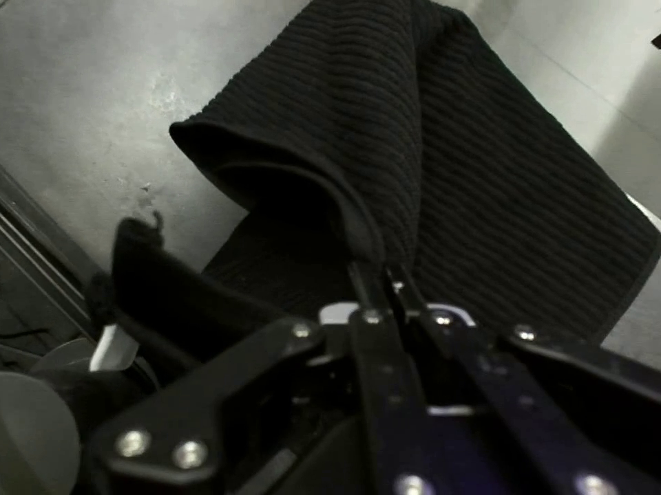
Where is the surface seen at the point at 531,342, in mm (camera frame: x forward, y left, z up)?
(122, -46, -22)

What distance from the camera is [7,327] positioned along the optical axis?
30.3 centimetres

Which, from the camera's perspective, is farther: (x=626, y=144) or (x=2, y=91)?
(x=626, y=144)

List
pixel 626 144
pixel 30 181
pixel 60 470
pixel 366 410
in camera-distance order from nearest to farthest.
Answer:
pixel 366 410, pixel 60 470, pixel 30 181, pixel 626 144

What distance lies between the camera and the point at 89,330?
0.298 m

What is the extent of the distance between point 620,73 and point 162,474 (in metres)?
1.513

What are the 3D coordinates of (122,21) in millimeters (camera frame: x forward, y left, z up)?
(368, 156, 170)

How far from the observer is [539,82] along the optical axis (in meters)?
1.299

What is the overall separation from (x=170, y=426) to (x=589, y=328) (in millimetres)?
334

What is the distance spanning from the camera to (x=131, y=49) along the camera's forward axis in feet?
1.200

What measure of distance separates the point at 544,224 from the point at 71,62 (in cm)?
35.9

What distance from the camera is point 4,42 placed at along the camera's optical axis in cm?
36.4

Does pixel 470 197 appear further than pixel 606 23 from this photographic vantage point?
No

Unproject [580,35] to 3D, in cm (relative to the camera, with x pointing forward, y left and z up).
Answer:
(131.7, -62.1, 53.1)

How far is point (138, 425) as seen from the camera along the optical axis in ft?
0.281

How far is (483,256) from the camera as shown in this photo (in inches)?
13.91

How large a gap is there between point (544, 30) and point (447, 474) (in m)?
1.460

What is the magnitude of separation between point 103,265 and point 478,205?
0.870 ft

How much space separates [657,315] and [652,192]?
3.597ft

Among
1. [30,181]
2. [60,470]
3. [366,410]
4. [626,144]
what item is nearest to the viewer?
[366,410]

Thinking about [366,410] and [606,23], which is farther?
[606,23]

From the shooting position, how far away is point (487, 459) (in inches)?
3.46

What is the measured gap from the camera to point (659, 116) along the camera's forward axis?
1307 millimetres
